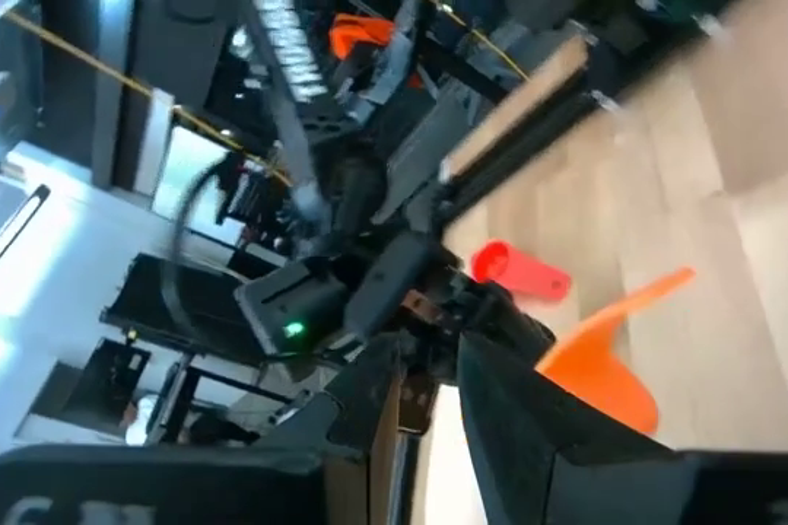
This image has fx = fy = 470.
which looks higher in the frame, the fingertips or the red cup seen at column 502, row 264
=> the red cup seen at column 502, row 264
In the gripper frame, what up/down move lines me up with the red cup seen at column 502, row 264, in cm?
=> 12.2 centimeters down
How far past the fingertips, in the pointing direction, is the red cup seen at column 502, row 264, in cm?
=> 40.4 centimeters
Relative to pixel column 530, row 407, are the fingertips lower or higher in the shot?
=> higher
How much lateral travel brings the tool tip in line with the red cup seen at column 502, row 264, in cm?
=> 12.4 centimeters right
